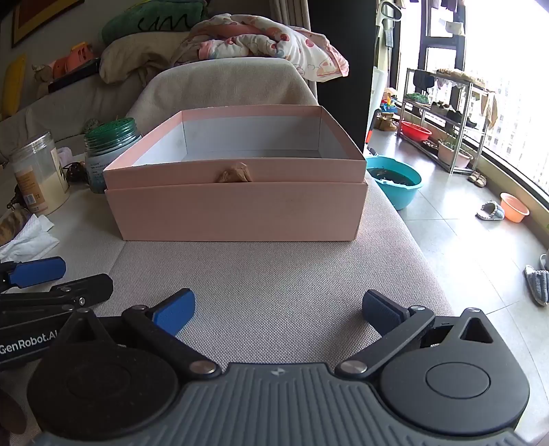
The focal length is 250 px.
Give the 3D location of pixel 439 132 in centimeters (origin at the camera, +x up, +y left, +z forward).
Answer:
(99.2, -161.6, 205.8)

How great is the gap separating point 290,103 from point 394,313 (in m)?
0.37

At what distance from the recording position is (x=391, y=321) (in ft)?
0.31

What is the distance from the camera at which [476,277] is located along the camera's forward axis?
2.785 ft

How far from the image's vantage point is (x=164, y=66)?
29.48 inches

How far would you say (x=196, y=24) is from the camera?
52.6 centimetres

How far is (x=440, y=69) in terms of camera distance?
148.5 cm

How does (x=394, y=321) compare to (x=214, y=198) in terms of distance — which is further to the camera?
(x=214, y=198)

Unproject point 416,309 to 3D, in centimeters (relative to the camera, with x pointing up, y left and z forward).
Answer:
(-2.9, -5.3, 8.4)

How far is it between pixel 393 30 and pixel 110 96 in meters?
3.41

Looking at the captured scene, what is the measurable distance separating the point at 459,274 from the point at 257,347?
107.3 cm

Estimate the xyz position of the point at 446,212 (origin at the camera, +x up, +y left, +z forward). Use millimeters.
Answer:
(113, -962, 1230)

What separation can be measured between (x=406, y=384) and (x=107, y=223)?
0.879 feet

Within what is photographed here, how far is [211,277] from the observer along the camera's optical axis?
170 millimetres

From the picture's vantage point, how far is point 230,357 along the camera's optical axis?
0.411ft

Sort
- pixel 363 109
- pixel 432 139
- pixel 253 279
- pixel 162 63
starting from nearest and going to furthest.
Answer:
pixel 253 279
pixel 162 63
pixel 363 109
pixel 432 139

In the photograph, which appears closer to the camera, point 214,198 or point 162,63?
point 214,198

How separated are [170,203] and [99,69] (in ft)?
3.46

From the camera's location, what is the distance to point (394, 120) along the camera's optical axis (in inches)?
101.07

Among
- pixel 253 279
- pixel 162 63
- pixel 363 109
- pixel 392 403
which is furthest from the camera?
pixel 363 109

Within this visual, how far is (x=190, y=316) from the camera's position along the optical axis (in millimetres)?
129

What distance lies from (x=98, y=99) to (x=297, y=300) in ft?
3.91

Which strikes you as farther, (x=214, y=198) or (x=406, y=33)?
(x=406, y=33)
